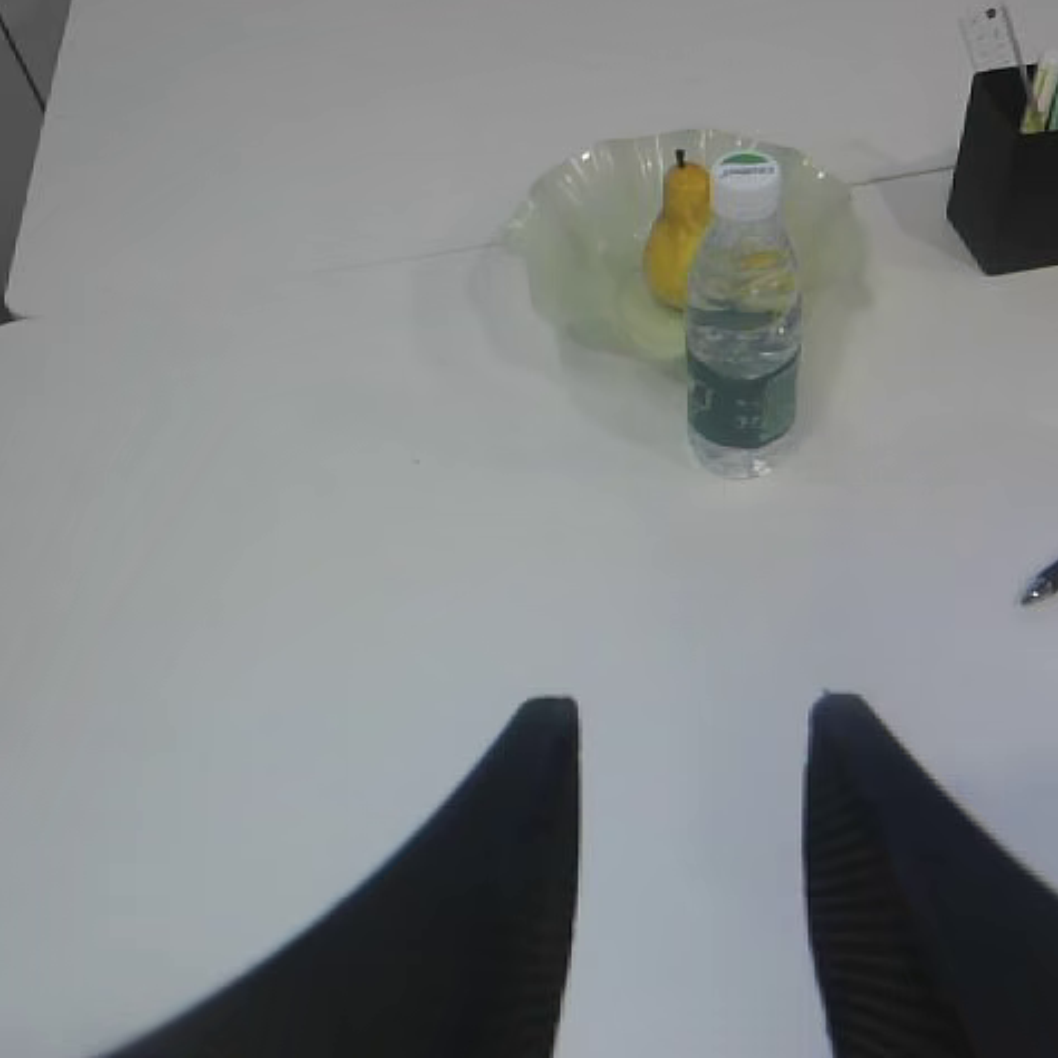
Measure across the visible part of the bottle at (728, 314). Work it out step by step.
Physical size: about 5.6 cm
Endpoints: (686, 314), (800, 314)
Size in pixels = 800 - 686 = 114 px
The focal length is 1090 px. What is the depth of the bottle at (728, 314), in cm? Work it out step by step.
Distance from the camera = focal length * physical size / size in pixels = 1090 * 5.6 / 114 = 53.5 cm
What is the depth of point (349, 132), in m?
0.849
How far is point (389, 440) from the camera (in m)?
0.632
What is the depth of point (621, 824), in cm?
47.6
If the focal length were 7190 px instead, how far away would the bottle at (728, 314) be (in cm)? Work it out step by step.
Distance from the camera = focal length * physical size / size in pixels = 7190 * 5.6 / 114 = 353.2 cm
